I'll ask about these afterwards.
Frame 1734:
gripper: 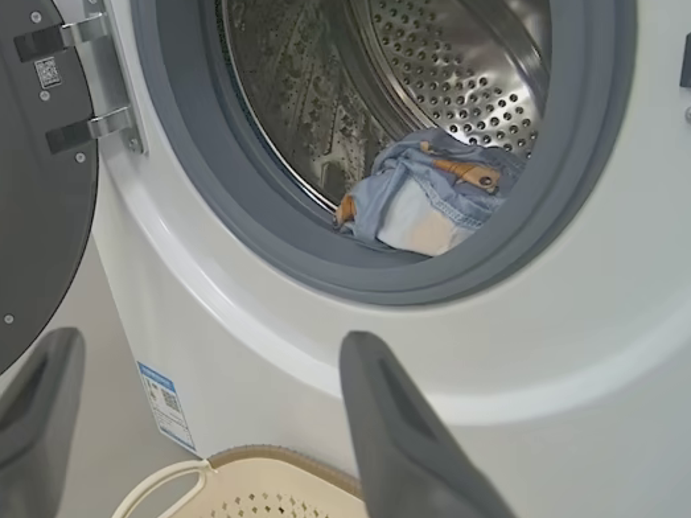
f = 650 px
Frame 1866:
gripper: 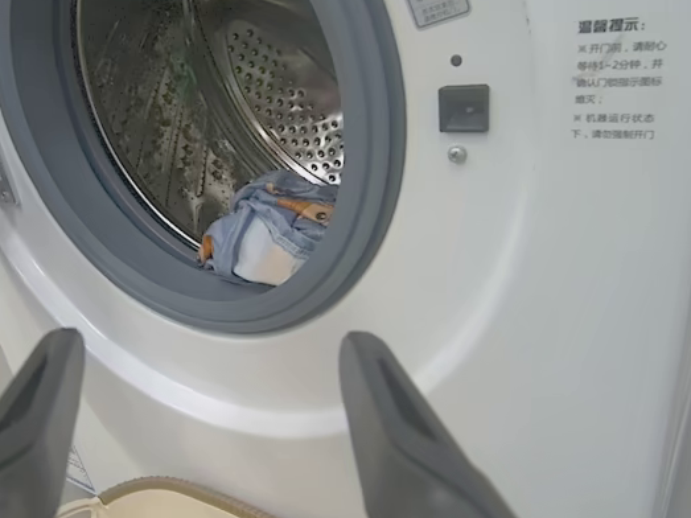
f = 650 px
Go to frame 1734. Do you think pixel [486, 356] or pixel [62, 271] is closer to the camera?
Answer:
pixel [486, 356]
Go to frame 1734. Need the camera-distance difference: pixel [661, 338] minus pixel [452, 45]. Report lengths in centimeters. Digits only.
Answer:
-28.8
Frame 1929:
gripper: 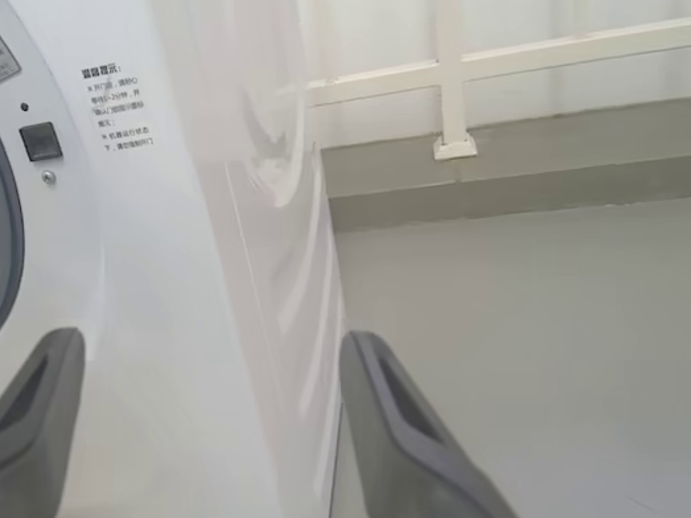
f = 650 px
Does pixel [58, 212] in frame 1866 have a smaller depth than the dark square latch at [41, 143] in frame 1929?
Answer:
no
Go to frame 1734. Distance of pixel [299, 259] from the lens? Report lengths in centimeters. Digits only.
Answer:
46.3
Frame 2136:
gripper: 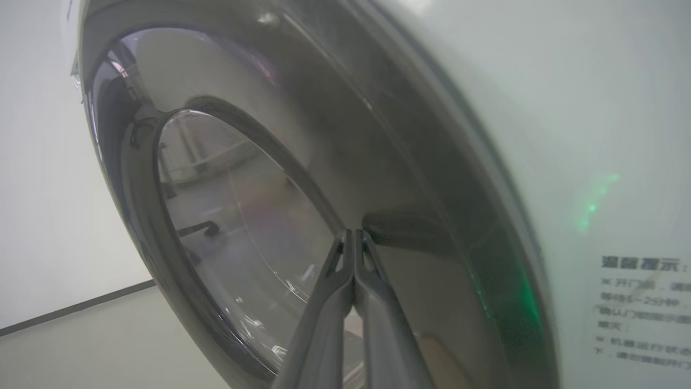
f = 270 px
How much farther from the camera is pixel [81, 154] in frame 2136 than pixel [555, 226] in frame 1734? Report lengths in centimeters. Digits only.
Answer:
88.2
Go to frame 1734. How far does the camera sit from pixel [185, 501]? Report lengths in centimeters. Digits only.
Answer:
51.0
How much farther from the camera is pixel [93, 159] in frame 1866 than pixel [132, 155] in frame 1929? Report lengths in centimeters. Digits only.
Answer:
17.9
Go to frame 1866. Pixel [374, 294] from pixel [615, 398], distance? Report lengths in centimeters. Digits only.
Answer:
12.3
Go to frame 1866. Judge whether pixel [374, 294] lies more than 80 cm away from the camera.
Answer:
no
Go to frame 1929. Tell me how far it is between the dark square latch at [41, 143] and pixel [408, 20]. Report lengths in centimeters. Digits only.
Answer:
80.2
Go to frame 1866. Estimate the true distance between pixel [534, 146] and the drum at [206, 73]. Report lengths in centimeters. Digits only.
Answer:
46.1
